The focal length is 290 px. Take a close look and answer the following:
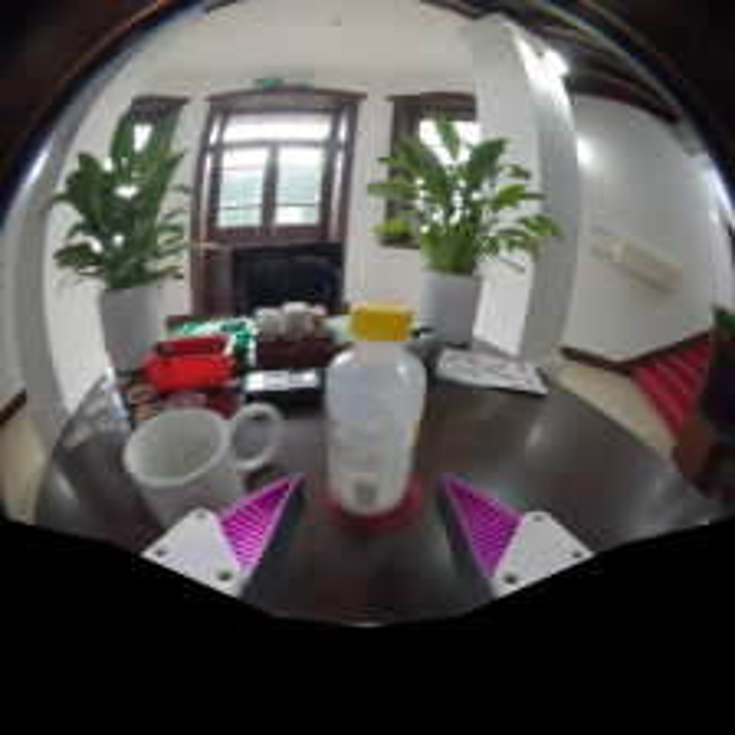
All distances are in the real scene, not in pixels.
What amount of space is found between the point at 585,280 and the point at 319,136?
3623mm

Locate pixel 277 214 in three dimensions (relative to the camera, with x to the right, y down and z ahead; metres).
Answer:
(-1.091, -1.812, 2.964)

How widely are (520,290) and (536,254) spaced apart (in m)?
0.726

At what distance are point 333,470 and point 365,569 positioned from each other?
8.4cm

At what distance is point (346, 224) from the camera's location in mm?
2946

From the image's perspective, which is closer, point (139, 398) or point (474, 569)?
point (474, 569)

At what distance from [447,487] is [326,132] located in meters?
3.945

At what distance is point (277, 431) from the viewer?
0.878 ft

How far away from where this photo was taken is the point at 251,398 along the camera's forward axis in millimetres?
362

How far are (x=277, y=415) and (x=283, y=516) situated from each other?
0.163m

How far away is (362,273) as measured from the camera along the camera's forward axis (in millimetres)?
3299

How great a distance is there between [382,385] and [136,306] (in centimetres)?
47.6

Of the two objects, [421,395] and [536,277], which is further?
[536,277]

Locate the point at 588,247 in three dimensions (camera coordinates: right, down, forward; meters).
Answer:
(2.512, -1.354, 2.298)

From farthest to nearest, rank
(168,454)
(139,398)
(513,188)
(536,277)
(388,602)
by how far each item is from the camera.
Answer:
(536,277)
(513,188)
(139,398)
(168,454)
(388,602)

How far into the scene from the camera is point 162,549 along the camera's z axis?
2.37 inches

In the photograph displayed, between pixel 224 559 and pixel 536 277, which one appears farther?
pixel 536 277

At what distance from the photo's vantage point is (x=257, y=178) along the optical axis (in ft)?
8.843

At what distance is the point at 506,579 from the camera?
0.060 m

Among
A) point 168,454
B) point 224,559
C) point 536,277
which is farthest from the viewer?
point 536,277

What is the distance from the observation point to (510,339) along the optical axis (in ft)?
4.151

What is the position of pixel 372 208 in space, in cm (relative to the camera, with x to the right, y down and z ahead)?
(4.4, -183.4, 297.4)

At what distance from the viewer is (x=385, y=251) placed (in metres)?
3.227
